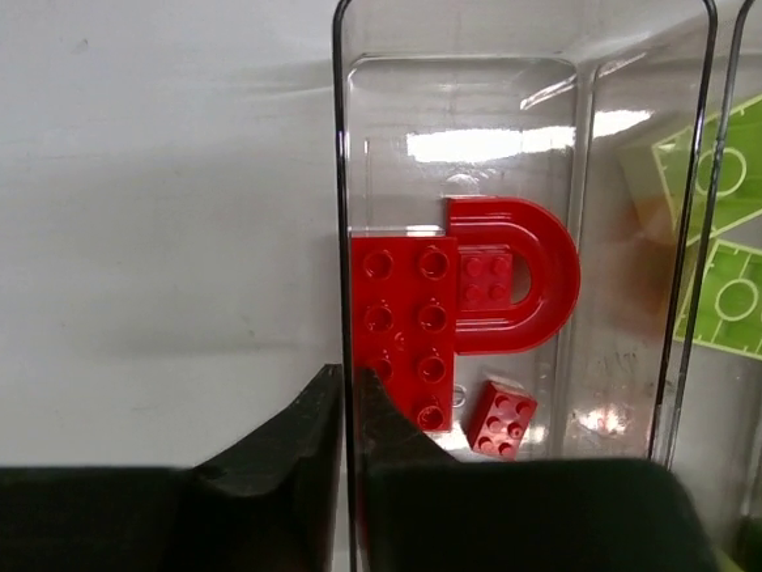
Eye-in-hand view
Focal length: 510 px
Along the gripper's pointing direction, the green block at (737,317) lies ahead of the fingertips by 1.8 centimeters.
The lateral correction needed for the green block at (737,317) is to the right.
